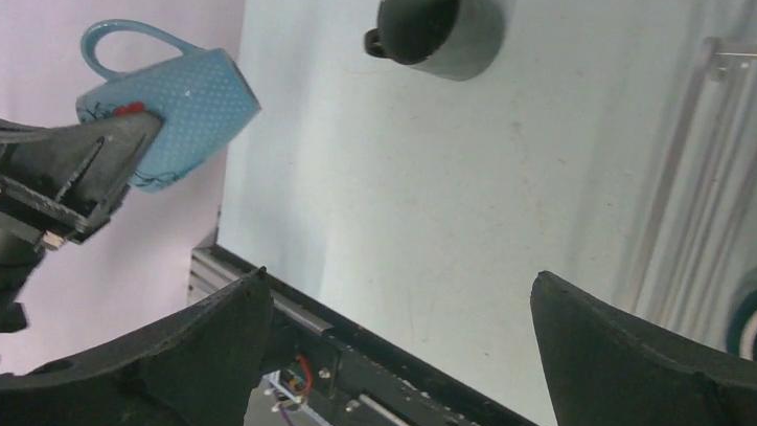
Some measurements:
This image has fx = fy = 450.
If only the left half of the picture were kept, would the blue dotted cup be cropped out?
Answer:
no
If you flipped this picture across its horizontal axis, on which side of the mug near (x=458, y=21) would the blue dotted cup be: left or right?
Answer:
left
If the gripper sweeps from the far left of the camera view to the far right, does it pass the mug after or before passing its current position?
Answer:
after
